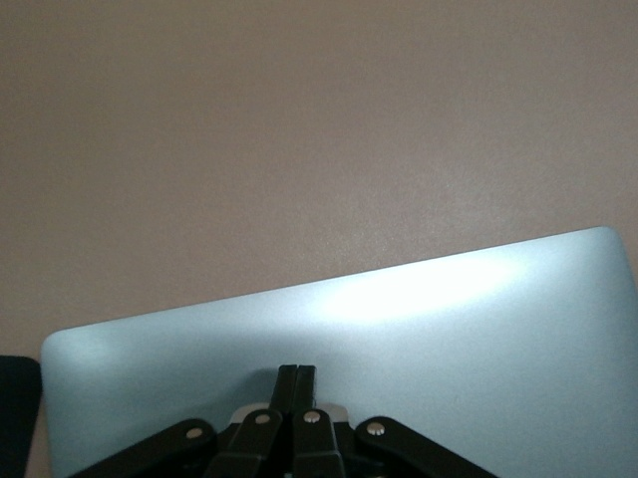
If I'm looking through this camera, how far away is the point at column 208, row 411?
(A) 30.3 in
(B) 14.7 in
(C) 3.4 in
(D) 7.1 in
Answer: D
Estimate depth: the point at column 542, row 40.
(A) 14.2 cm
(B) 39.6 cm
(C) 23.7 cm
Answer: C
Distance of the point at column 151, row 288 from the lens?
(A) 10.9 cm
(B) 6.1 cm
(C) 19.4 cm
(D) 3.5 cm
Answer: C
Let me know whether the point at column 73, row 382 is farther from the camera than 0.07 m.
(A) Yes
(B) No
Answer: A
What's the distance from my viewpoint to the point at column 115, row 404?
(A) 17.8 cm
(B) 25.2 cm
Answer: A
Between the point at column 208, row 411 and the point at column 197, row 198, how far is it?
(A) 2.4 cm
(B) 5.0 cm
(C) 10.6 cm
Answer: C
